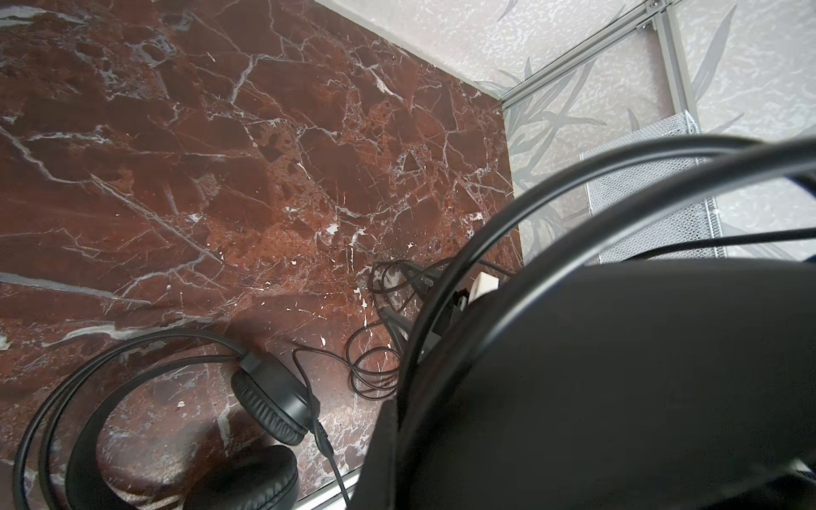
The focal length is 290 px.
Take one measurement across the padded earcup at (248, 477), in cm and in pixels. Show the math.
True size ~ 10.0 cm
Edge pixels: (202, 477), (298, 477)
Size in the image = 298 - 202 = 96 px
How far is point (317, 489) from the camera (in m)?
0.386
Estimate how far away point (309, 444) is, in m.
0.389
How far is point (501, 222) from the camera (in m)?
0.081
